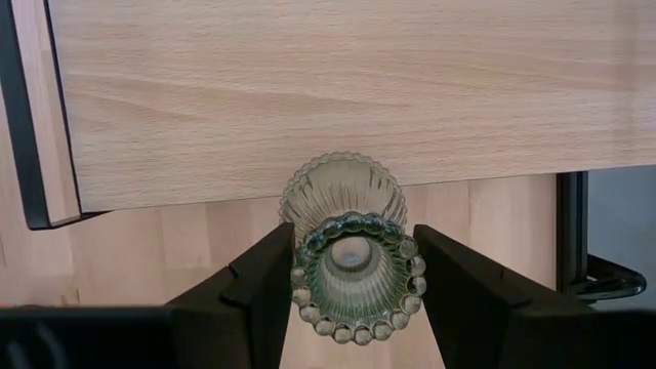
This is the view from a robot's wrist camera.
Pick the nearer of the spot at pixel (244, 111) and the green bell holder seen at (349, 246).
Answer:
The green bell holder seen at (349, 246).
